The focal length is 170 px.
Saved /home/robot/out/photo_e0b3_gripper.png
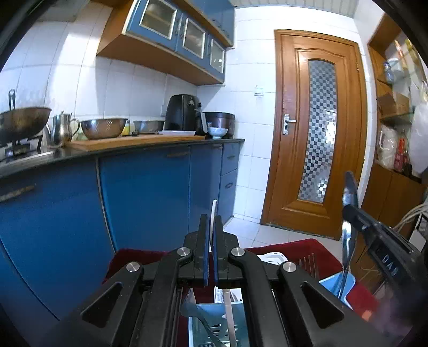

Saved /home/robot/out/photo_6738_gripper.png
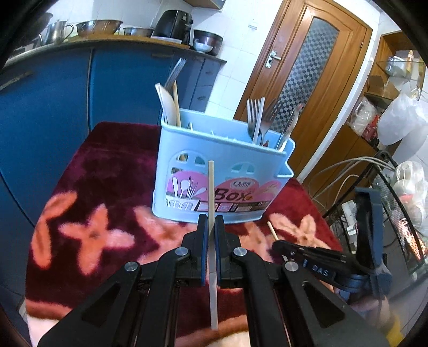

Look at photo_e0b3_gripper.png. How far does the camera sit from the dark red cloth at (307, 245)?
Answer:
398 millimetres
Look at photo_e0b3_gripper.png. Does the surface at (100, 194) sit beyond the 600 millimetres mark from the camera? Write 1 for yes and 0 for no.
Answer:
0
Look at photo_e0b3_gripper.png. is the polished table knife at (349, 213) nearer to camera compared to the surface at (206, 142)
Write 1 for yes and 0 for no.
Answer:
1
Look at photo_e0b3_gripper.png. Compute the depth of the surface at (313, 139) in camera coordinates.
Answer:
1187 millimetres
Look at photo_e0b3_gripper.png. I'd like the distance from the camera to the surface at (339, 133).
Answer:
1058 millimetres
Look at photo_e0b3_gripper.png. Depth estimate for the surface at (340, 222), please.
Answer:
1170 millimetres
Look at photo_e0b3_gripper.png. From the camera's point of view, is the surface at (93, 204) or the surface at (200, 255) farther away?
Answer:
The surface at (93, 204)
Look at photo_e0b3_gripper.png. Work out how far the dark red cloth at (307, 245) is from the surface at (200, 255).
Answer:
455 millimetres
